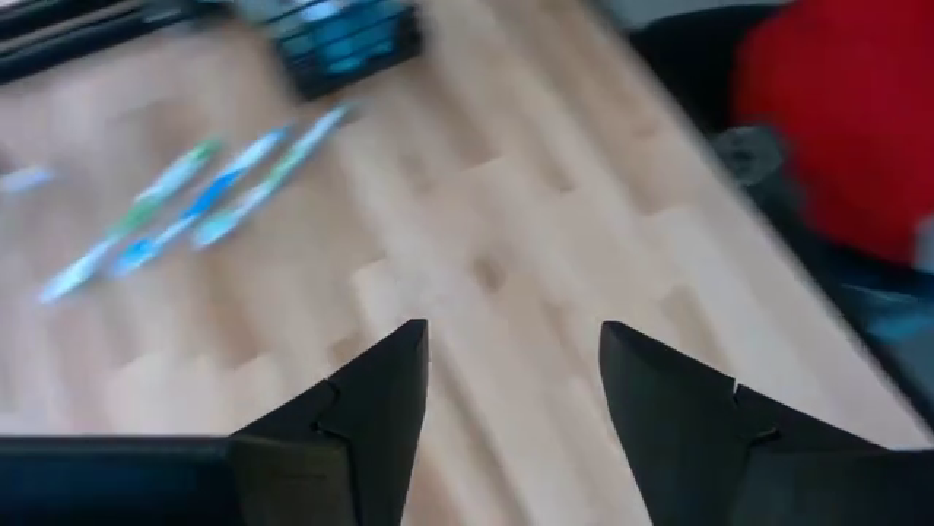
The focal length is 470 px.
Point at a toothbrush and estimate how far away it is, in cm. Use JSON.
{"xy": [190, 162], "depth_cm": 43.5}
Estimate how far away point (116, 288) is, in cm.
39.9
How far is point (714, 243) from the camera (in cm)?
43.4
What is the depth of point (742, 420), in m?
0.063
